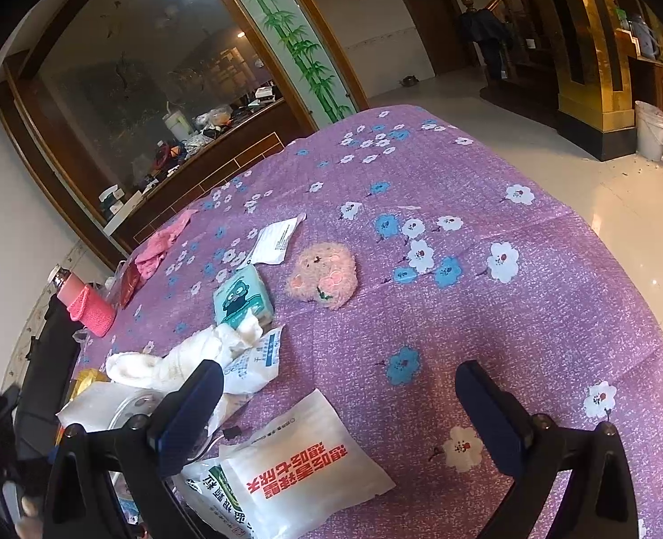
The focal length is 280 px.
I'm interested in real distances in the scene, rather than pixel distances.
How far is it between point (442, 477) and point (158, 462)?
118 millimetres

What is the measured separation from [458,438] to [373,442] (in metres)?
0.045

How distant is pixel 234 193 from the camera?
50.7 centimetres

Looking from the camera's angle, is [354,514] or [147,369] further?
[147,369]

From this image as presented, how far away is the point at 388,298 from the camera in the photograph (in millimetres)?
184

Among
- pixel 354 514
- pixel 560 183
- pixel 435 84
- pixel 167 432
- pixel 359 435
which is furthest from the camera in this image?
pixel 435 84

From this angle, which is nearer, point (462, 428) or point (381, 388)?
point (462, 428)

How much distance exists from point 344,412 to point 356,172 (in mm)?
288

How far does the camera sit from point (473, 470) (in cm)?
8.9

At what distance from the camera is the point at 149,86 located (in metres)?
0.883

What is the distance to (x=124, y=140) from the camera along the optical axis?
40.61 inches

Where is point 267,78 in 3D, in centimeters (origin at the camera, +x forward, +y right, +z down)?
(96.1, -28.4, -83.0)

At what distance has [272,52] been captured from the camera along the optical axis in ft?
2.648

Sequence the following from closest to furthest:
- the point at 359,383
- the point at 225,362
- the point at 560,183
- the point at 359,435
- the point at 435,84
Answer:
the point at 359,435
the point at 359,383
the point at 225,362
the point at 560,183
the point at 435,84

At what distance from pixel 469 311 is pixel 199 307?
283 millimetres

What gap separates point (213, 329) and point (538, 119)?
248.8 centimetres

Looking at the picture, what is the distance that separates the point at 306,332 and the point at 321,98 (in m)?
1.194

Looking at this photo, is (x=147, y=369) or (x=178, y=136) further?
(x=178, y=136)

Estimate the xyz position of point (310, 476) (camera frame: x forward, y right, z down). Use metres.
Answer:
(0.107, -0.011, 0.102)

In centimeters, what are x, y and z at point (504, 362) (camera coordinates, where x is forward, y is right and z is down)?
(11.7, 9.0, 4.8)

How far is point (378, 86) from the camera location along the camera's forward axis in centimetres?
340.4

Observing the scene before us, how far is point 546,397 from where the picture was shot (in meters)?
0.091

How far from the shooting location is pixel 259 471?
0.372ft
